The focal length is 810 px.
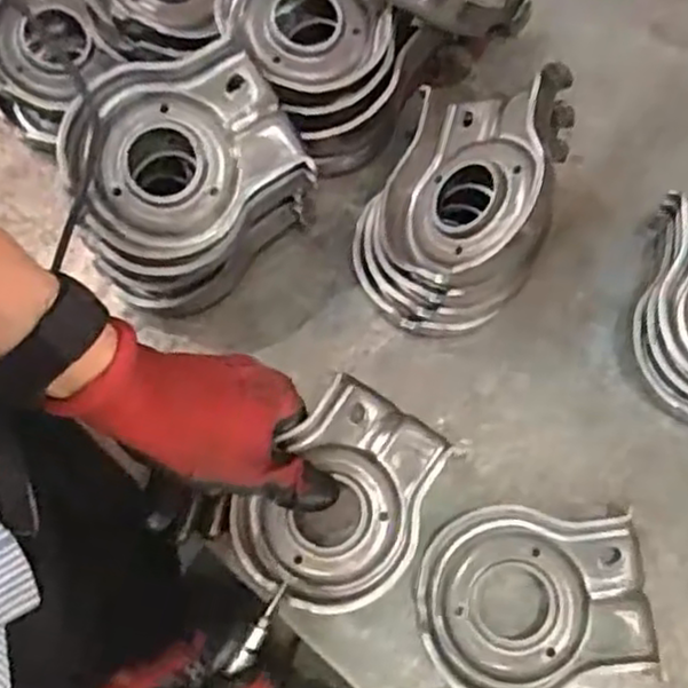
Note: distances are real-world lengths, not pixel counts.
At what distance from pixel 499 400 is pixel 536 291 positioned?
8.0 centimetres

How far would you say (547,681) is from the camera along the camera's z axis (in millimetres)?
412

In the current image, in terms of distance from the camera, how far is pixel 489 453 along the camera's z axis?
18.60 inches

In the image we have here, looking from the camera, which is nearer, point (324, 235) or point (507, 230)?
point (507, 230)

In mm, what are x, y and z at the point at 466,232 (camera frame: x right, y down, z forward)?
(68, -61, 448)

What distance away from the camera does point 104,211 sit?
0.463 m

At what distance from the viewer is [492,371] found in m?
0.491

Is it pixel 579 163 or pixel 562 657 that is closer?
pixel 562 657

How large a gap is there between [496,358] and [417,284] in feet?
0.252

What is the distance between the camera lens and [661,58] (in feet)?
1.881

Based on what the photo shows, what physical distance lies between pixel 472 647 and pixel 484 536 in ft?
0.197

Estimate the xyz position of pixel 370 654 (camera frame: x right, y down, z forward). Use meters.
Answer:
(0.015, 0.173, 0.442)

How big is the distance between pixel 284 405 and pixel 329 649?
14.0cm

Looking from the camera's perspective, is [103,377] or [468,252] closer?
[103,377]

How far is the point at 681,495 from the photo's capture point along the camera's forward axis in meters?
0.455

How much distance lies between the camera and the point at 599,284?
511 mm

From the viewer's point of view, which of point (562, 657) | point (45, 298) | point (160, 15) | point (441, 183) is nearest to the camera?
point (45, 298)

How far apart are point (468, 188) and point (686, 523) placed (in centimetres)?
23.4

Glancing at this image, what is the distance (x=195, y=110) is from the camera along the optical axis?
473mm

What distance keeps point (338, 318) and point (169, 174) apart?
135 mm

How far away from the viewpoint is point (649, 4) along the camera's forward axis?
0.602 meters

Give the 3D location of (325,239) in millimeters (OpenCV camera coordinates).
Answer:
(-11, -68, 538)

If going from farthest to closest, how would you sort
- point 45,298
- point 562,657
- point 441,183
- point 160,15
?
point 160,15, point 441,183, point 562,657, point 45,298
